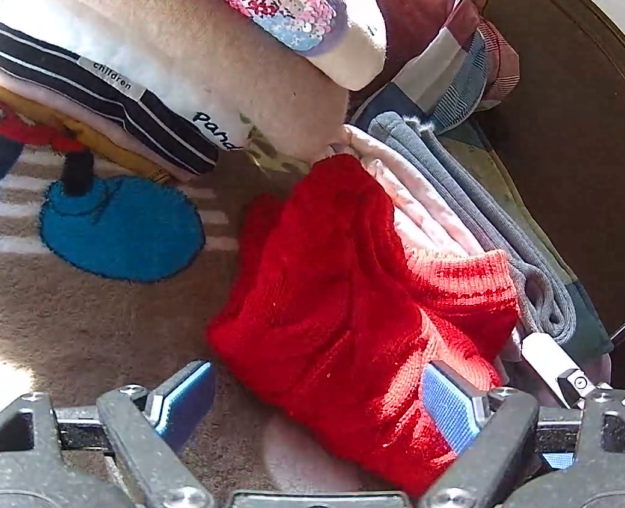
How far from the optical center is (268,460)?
0.17m

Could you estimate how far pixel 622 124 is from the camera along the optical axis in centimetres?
66.7

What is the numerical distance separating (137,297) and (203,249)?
0.193ft

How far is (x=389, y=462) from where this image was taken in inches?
7.18

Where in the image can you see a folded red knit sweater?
[348,287]

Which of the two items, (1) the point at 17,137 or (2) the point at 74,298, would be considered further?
(1) the point at 17,137

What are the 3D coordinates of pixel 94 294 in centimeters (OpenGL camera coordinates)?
(-9.0, -1.6, -16.9)

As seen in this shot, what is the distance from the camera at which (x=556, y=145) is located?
0.72 meters

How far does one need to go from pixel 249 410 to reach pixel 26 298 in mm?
104

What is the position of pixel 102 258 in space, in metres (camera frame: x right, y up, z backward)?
(-0.094, -0.002, -0.185)

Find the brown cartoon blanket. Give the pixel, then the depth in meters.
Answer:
[113,232], 0.199 meters

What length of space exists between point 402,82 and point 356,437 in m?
0.43

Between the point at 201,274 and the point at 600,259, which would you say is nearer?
the point at 201,274

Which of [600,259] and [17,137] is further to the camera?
[600,259]

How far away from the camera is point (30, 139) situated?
19.5 centimetres

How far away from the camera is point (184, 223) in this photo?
0.790 ft

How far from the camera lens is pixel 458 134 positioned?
0.55 meters

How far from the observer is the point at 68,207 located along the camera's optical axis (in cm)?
18.8

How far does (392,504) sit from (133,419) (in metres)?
0.06
